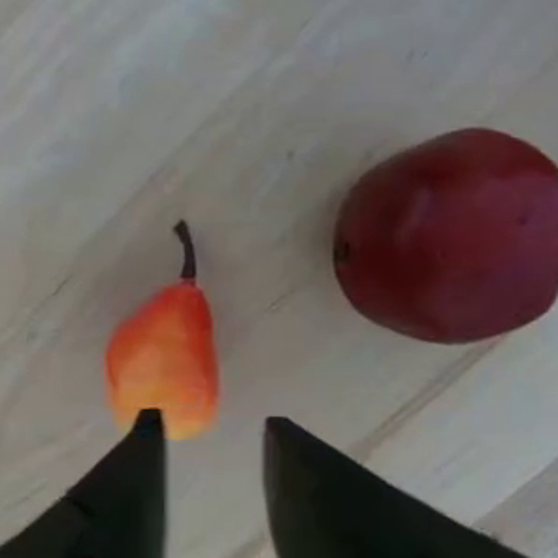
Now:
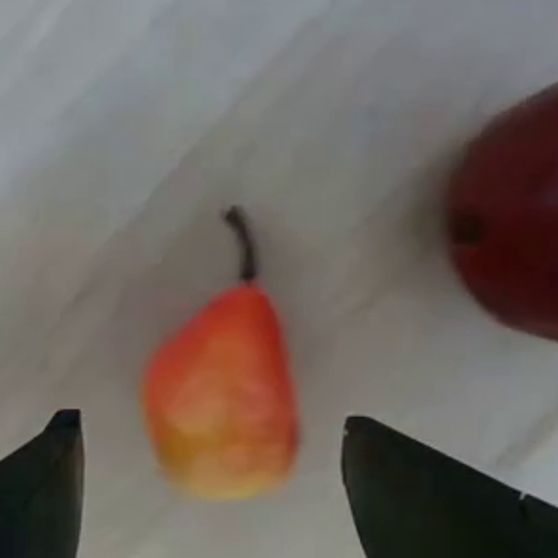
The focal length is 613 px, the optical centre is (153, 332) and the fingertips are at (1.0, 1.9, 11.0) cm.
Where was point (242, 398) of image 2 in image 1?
[179, 367]
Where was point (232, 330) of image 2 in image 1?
[174, 316]
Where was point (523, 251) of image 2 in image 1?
[373, 270]
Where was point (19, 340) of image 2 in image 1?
[13, 315]
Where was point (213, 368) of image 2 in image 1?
[159, 344]
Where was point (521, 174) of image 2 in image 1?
[376, 215]
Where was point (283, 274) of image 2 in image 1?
[215, 274]
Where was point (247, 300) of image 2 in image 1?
[186, 295]
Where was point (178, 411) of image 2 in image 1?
[130, 374]
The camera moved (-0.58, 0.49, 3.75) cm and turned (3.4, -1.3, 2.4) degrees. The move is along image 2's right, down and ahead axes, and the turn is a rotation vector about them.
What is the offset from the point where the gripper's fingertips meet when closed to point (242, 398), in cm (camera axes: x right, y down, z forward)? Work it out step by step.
In image 1: (179, 367)
Lens distortion: small
With the camera's turn undone = (179, 367) rotated by (-3.4, 1.3, -2.4) degrees = (195, 402)
Disparity in x = 195 - 242 = -47 px
Pixels from centre = 195 - 153 = 42 px
Depth = (focal length × move right - pixels from centre × move ahead) / disparity = (613 × (-0.58) - 42 × 3.75) / (-47) = (-355.54 - 157.5) / (-47) = -513.04 / (-47) = 10.9 cm
Right of the camera = (x - centre x) × depth / focal length = (242 - 153) × 10.9 / 613 = 1.6 cm
Down from the camera = (y - centre y) × depth / focal length = (398 - 332) × 10.9 / 613 = 1.2 cm
Offset = (right, down, depth) - fingertips = (1.6, 1.2, 10.9) - (1.0, 1.9, 11.0) = (0.6, -0.7, -0.1) cm
Is that point where the fingertips would close? yes
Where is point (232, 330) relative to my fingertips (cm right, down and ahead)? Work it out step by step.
In image 1: (174, 316)
Lens distortion: small
With the camera's turn undone = (174, 316) rotated by (-3.4, 1.3, -2.4) degrees = (188, 351)
Disparity in x = 188 - 232 = -44 px
Pixels from centre = 188 - 153 = 35 px
Depth = (focal length × move right - pixels from centre × move ahead) / disparity = (613 × (-0.58) - 35 × 3.75) / (-44) = (-355.54 - 131.25) / (-44) = -486.79 / (-44) = 11.1 cm
Right of the camera = (x - centre x) × depth / focal length = (232 - 153) × 11.1 / 613 = 1.4 cm
Down from the camera = (y - centre y) × depth / focal length = (330 - 332) × 11.1 / 613 = 0.0 cm
Offset = (right, down, depth) - fingertips = (1.4, 0.0, 11.1) - (1.0, 1.9, 11.0) = (0.4, -1.9, 0.1) cm
Is that point where the fingertips would close? maybe
